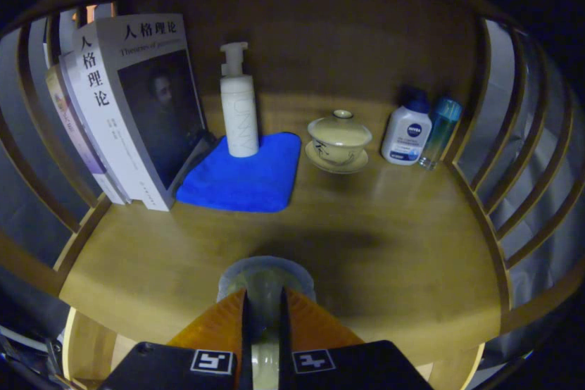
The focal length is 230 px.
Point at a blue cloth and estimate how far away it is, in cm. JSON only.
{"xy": [231, 184], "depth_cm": 25.5}
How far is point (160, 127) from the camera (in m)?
0.224
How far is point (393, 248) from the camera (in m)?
0.202
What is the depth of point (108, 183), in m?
0.237
